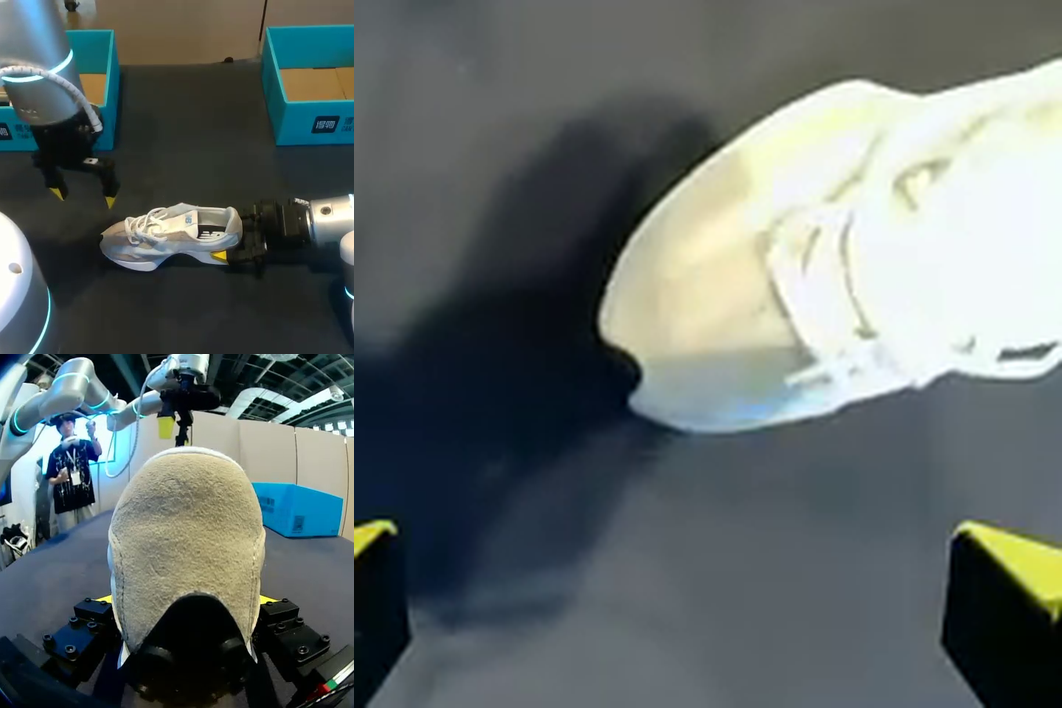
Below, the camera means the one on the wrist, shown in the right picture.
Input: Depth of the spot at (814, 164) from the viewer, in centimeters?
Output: ~23.9 cm
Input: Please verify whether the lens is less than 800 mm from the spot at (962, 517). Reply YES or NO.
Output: YES
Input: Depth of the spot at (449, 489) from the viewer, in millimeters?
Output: ~297 mm
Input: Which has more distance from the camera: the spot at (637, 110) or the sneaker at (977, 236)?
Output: the spot at (637, 110)
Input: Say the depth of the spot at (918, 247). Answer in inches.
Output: ~8.4 in
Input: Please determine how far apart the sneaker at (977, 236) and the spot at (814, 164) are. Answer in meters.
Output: ~0.059 m
